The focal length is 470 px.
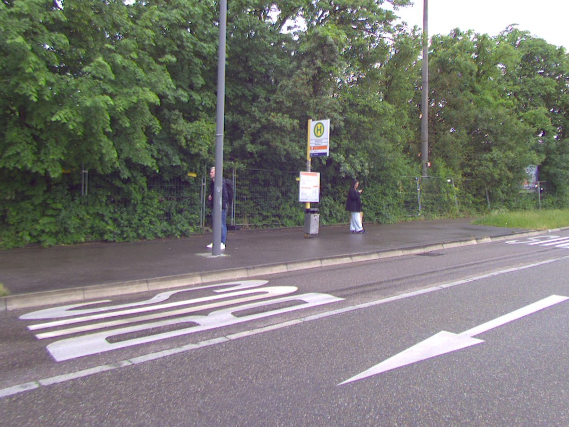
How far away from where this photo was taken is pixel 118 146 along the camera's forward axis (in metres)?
10.6

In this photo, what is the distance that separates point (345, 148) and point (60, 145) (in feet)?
34.7

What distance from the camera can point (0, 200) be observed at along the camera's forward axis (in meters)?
10.8

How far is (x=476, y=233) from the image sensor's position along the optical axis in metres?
15.7

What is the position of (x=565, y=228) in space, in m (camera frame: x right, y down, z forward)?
(11.77, 0.59, 19.62)

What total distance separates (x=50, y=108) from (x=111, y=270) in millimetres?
3794

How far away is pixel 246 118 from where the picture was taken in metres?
15.3

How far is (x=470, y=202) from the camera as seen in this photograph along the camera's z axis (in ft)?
82.7

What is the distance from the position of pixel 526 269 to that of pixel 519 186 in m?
21.2

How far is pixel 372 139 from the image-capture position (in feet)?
61.9

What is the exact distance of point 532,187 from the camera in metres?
31.9

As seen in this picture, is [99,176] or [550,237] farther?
[550,237]

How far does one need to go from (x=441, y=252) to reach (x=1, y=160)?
10.8 metres

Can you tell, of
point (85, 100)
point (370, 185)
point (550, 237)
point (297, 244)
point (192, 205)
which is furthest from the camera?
point (370, 185)

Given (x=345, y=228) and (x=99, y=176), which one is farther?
(x=345, y=228)

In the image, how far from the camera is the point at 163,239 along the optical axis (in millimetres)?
12618

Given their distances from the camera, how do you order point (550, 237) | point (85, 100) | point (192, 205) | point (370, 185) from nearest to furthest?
point (85, 100)
point (192, 205)
point (550, 237)
point (370, 185)

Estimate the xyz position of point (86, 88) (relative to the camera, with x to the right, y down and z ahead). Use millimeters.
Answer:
(-4096, -2492, 9573)

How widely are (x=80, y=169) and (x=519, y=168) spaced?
25642 mm

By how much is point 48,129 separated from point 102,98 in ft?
5.68

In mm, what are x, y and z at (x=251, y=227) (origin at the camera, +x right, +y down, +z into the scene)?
(-1105, 434, 15616)

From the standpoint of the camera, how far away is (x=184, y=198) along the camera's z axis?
13989 mm

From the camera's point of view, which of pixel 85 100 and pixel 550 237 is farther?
pixel 550 237
